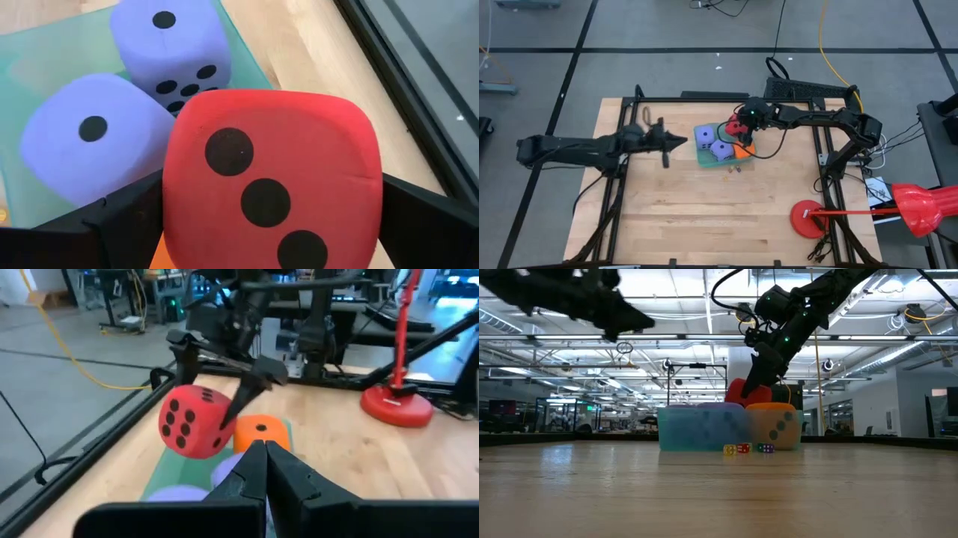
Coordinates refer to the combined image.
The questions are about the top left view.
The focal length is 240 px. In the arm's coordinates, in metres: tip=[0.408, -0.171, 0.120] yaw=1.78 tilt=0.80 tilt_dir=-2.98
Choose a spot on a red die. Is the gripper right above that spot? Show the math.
Red die: at (270, 179)
Spot straight below the gripper: (264, 177)
Offset right in the image ≈ -0.002 m
Offset up in the image ≈ -0.008 m
Image right, in the arm's axes = (cos(yaw), sin(yaw)) = (cos(1.78), sin(1.78)) = (-0.208, 0.978)
Image up, in the arm's axes = (-sin(yaw), cos(yaw)) = (-0.978, -0.208)
Move = offset right * image right + offset up * image up = -0.002 * (-0.208, 0.978) + (-0.008) * (-0.978, -0.208) = (0.008, 0.000) m
New position = tip + move = (0.408, -0.171) + (0.008, 0.000) = (0.416, -0.171) m
Length of the move = sqrt(0.008^2 + 0.000^2) = 0.008 m
Lined up (within 0.02 m)? 0.008 < 0.02, so yes
